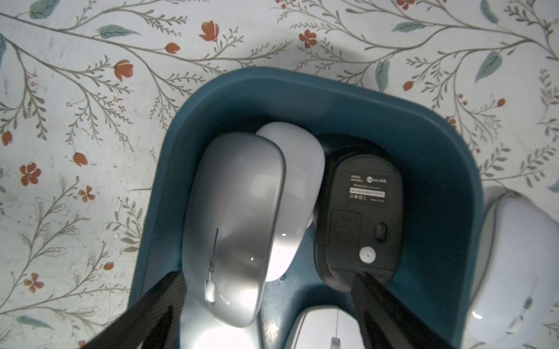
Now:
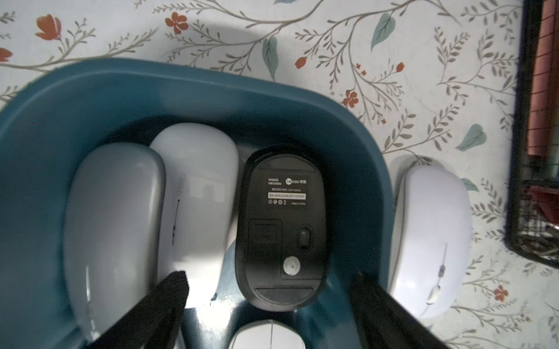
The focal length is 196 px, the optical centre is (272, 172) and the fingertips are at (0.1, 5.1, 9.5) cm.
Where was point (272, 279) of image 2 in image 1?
[349, 264]
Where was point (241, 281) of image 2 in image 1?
[320, 262]
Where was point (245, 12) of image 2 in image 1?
[366, 36]
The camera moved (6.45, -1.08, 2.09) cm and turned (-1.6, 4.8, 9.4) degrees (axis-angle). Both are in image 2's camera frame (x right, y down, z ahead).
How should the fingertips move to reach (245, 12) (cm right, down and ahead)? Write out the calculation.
Same point in image 1: (366, 36)
Lens distortion: small
Without the rotation = (366, 36) rotated by (1.6, -4.8, -9.4) degrees = (325, 20)
Shift in x = 325 − 245 = 80 px
Pixels from centre = 325 − 272 = 53 px
Depth = (focal length × move right − pixels from centre × move ahead) / shift = (196 × 6.45 − 53 × 2.09) / 80 = (1264.2 − 110.77) / 80 = 1153.43 / 80 = 14.4 cm
Right of the camera ≈ -2.0 cm
Down from the camera ≈ -11.0 cm
From the fingertips = (right, down, depth) − fingertips = (-2.0, -11.0, 14.4) − (0.1, 5.1, 9.5) = (-2.1, -16.1, 4.9) cm
Between the fingers? no
